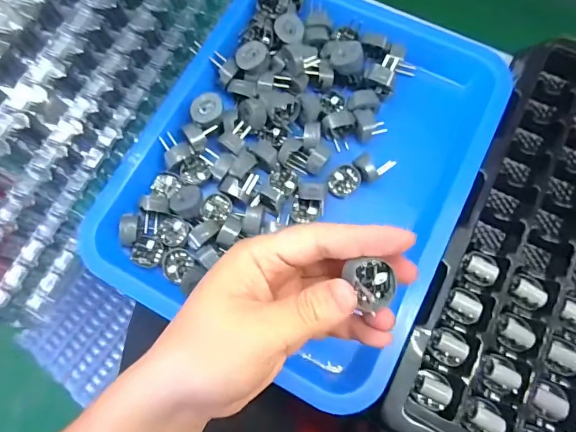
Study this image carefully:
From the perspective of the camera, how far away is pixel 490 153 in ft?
1.137

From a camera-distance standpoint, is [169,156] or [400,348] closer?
[400,348]

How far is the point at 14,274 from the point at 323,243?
0.740ft

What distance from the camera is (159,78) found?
1.160 feet

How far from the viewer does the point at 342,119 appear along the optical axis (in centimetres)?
36.5

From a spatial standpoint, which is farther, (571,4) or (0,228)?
(571,4)

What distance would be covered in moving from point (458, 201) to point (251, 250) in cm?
19.1

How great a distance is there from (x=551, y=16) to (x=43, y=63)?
72.19 inches

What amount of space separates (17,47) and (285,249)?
18.7cm

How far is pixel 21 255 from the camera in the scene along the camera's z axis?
0.289 m

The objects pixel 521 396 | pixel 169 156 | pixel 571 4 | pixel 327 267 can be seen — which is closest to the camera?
pixel 327 267

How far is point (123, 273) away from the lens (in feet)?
1.072

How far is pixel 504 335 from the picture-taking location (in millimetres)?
323

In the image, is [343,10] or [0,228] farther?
[343,10]

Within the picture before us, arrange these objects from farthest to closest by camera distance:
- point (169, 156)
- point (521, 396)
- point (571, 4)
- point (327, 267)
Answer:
point (571, 4) → point (169, 156) → point (521, 396) → point (327, 267)

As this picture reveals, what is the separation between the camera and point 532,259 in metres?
0.359

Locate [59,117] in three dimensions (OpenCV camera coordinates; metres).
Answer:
(-0.154, -0.066, 0.271)

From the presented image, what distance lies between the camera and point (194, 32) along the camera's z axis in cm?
36.7

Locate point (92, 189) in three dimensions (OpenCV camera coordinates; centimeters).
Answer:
(-16.2, -2.2, 33.7)

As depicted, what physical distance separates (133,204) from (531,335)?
326mm

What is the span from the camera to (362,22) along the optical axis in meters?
0.385

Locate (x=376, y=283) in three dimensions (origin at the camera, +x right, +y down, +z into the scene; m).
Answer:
(0.045, 0.034, 0.221)

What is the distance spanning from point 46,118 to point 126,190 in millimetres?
96
